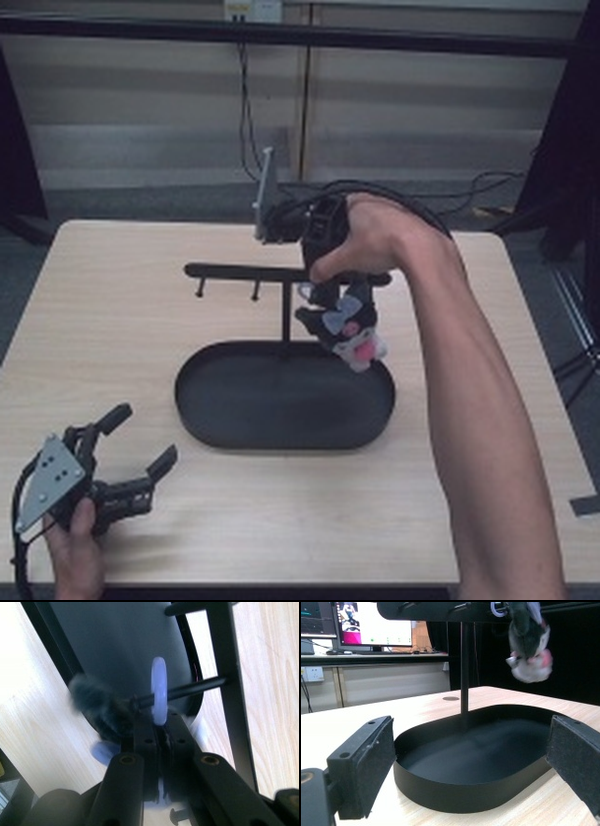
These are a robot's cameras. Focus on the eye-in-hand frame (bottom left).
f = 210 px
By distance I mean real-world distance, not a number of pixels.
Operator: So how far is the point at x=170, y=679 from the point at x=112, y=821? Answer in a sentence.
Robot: The vector from the point at x=170, y=679 to the point at x=112, y=821 has a length of 24.1 cm.
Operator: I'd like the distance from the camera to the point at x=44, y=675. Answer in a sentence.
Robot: Seen from the camera, the point at x=44, y=675 lies at a depth of 27.2 cm.
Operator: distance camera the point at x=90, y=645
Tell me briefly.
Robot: The point at x=90, y=645 is at a depth of 25.7 cm.
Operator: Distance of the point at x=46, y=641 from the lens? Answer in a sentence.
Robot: Looking through the camera, the point at x=46, y=641 is about 25.4 cm away.
